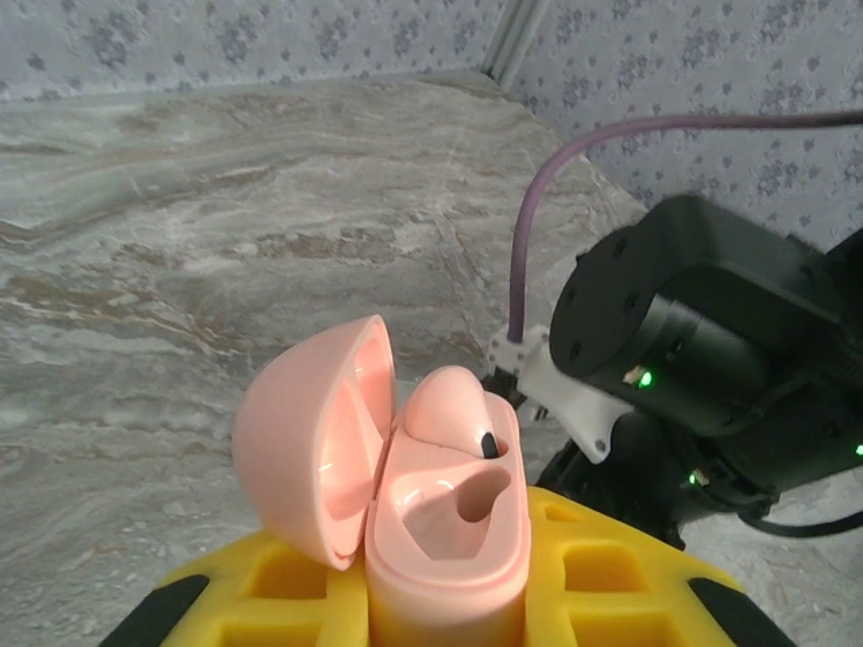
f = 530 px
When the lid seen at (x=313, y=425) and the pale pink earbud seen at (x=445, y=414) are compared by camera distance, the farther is the pale pink earbud.
